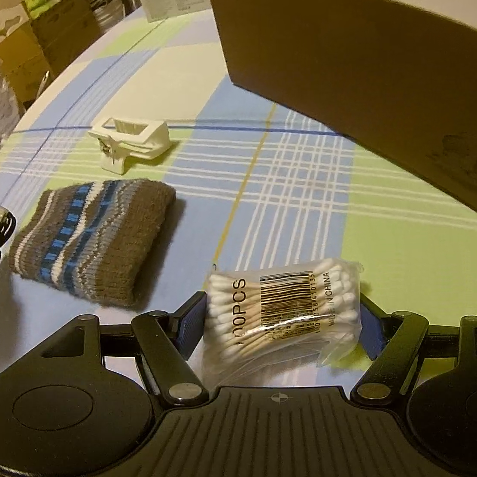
<question>Estimate, in the real 3D scene, the distance from the cotton swab packet at [278, 314] to the brown box at [455, 70].
[a] 55 centimeters [b] 107 centimeters [c] 29 centimeters [d] 15 centimeters</question>
<answer>[d]</answer>
<question>How long is the cotton swab packet in reality?
[a] 12 centimeters [b] 2 centimeters [c] 3 centimeters [d] 6 centimeters</question>
<answer>[d]</answer>
<question>What is the depth value of the cotton swab packet?
[a] 26 centimeters [b] 3 centimeters [c] 12 centimeters [d] 6 centimeters</question>
<answer>[c]</answer>
<question>Say the depth of the brown box at [455, 70].
[a] 8 centimeters [b] 14 centimeters</question>
<answer>[b]</answer>
